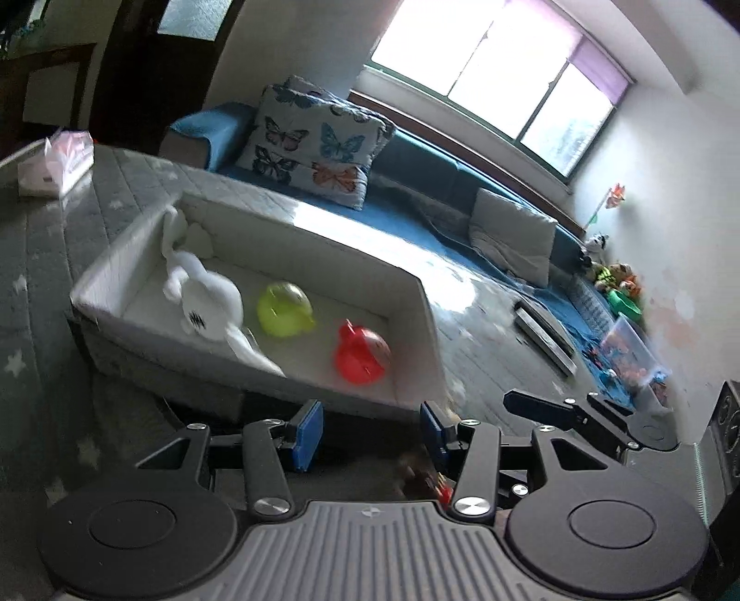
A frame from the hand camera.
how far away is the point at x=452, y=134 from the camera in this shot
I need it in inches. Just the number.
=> 85.8
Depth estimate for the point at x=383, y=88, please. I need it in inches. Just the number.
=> 76.8
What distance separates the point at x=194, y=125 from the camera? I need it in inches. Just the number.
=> 37.5
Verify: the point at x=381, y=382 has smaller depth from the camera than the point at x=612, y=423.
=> No
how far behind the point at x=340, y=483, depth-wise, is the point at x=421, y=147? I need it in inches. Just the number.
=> 55.7
